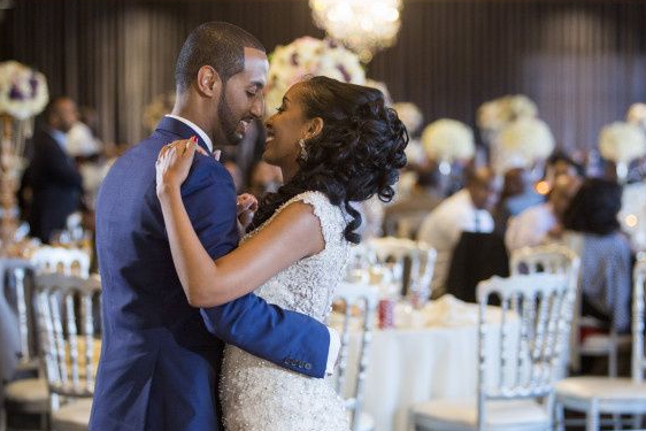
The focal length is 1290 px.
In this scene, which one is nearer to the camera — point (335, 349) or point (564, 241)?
point (335, 349)

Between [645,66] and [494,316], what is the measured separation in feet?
45.5

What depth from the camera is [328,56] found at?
5.91 meters

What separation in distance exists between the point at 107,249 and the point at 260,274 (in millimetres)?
298

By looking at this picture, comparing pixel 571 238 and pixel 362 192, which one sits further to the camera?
pixel 571 238

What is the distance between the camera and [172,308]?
229 centimetres

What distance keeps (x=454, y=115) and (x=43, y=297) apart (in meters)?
14.2

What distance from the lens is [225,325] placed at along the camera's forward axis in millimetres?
2226

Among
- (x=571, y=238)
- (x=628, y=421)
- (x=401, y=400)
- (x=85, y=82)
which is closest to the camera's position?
(x=401, y=400)

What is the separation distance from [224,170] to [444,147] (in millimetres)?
10896

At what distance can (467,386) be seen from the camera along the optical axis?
5019 millimetres

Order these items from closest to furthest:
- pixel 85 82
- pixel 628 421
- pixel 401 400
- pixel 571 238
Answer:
pixel 401 400, pixel 628 421, pixel 571 238, pixel 85 82

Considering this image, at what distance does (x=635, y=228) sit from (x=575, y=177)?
2.20 ft

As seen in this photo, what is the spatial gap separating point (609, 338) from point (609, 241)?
0.53 metres

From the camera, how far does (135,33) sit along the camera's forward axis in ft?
59.6

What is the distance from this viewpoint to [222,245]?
225cm

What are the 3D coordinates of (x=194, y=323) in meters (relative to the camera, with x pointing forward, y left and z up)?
(2.31, 0.23, -0.19)

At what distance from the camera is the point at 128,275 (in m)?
2.31

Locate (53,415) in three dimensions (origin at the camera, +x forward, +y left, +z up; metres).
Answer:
(4.62, 0.96, -0.71)

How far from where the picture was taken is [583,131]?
60.1 feet

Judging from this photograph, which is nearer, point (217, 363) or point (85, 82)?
point (217, 363)

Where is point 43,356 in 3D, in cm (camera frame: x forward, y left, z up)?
(466, 101, -51)

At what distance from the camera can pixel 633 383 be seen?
5455 millimetres
